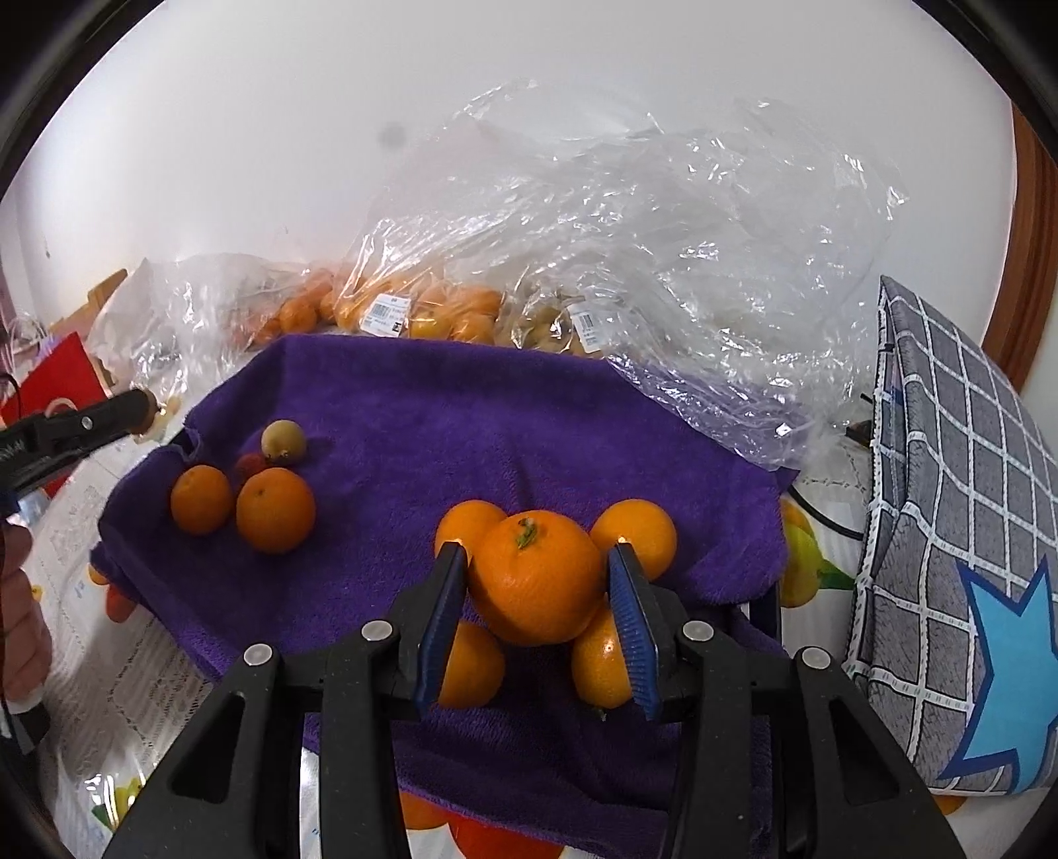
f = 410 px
Which is closer: the orange at [537, 583], the purple towel? Answer in a sentence.
Looking at the orange at [537, 583] and the purple towel, what sits nearer the lens is the orange.
How wide should I open the fingers to get around the orange at [537, 583]? Answer in a sentence.
The orange at [537, 583] is approximately 0.037m in width.
